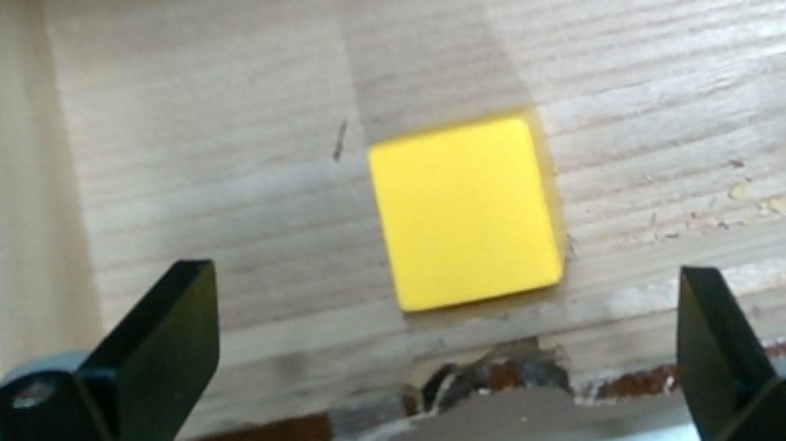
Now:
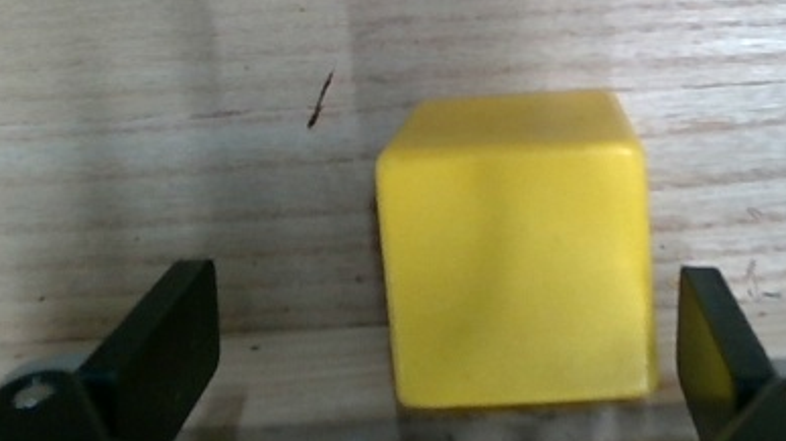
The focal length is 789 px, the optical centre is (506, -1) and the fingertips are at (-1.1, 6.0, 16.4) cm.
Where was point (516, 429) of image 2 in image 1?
[485, 330]
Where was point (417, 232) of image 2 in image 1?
[398, 196]
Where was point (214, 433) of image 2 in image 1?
[289, 360]
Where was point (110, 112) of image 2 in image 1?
[202, 169]
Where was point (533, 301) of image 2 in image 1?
[475, 230]
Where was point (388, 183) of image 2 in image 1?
[378, 170]
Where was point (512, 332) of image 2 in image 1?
[467, 252]
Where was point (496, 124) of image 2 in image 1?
[447, 129]
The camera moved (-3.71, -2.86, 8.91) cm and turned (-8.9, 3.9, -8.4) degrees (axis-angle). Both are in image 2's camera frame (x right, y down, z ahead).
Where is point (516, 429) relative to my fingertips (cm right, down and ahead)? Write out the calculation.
In image 1: (485, 330)
Lens distortion: small
Corrected for the turn = (485, 330) rotated by (8.9, -3.9, 8.4) degrees = (396, 185)
Disparity in y = 185 - 429 = -244 px
Pixels from centre = 185 - (-1) = 186 px
Depth = (focal length · move down - pixels from centre · move ahead) / disparity = (789 · (-2.86) - 186 · 8.91) / (-244) = (-2256.54 - 1657.26) / (-244) = -3913.8 / (-244) = 16.0 cm
Right of the camera = (x - centre x) · depth / focal length = (516 - 506) · 16.0 / 789 = 0.2 cm
Down from the camera = (y - centre y) · depth / focal length = (429 - (-1)) · 16.0 / 789 = 8.7 cm
From the fingertips = (right, down, depth) - fingertips = (0.2, 8.7, 16.0) - (-1.1, 6.0, 16.4) = (1.3, 2.7, -0.4) cm
Would closing now pinch that exact spot? no
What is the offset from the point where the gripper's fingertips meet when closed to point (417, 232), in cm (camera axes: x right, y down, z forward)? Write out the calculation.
In image 1: (398, 196)
Lens distortion: small
Corrected for the turn = (398, 196) rotated by (8.9, -3.9, 8.4) degrees = (328, 50)
Disparity in y = 50 - 232 = -182 px
Pixels from centre = 50 - (-1) = 51 px
Depth = (focal length · move down - pixels from centre · move ahead) / disparity = (789 · (-2.86) - 51 · 8.91) / (-182) = (-2256.54 - 454.41) / (-182) = -2710.95 / (-182) = 14.9 cm
Right of the camera = (x - centre x) · depth / focal length = (417 - 506) · 14.9 / 789 = -1.7 cm
Down from the camera = (y - centre y) · depth / focal length = (232 - (-1)) · 14.9 / 789 = 4.4 cm
From the fingertips = (right, down, depth) - fingertips = (-1.7, 4.4, 14.9) - (-1.1, 6.0, 16.4) = (-0.6, -1.6, -1.5) cm
Would closing now pinch that exact spot? maybe
